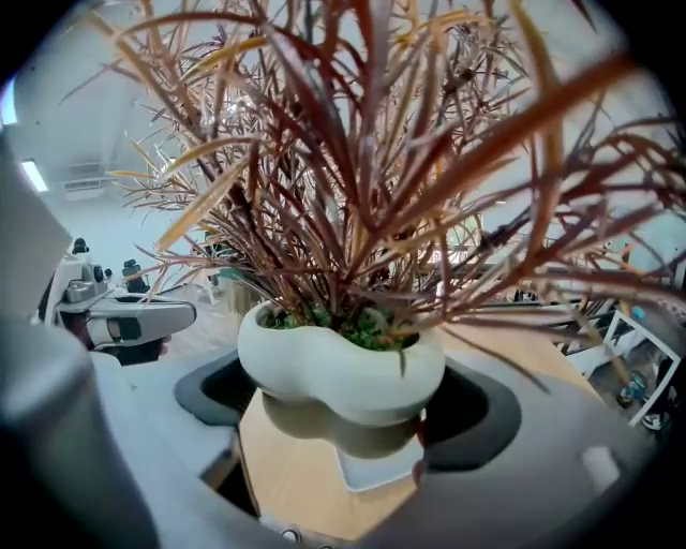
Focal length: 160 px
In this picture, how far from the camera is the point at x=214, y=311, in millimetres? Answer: About 2516 millimetres.
